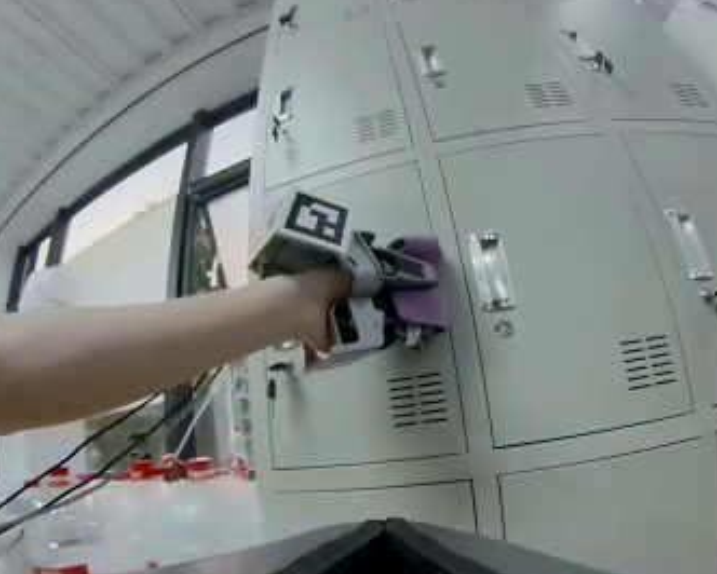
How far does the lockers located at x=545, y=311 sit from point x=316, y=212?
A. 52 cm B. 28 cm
B.
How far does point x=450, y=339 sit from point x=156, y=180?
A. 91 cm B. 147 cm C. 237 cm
C.
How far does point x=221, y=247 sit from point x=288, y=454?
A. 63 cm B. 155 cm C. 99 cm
B.
